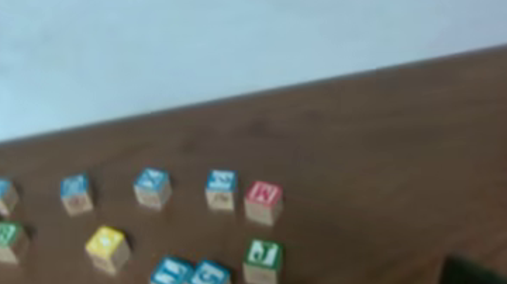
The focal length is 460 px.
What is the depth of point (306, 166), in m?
0.536
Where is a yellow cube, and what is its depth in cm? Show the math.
Location: (106, 246)
Edges: (94, 263), (123, 234)
Apparent size = sqrt((123 - 94)**2 + (263 - 234)**2) = 41 px
True size ~ 4.2 cm
Distance = focal length * true size / apparent size = 460 * 4.2 / 41 = 47.1 cm
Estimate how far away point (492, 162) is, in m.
0.495
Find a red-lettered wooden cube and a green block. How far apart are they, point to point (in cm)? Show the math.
Red-lettered wooden cube: at (262, 200), depth ~ 46.5 cm
Green block: at (266, 252), depth ~ 41.5 cm
Difference across the image ~ 4.1 cm
Depth difference = 46.5 - 41.5 = 5.0 cm
Straight-line distance = sqrt(difference across the image**2 + depth difference**2) = sqrt(4.1**2 + 5.0**2) = 6.5 cm
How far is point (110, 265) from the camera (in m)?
0.452
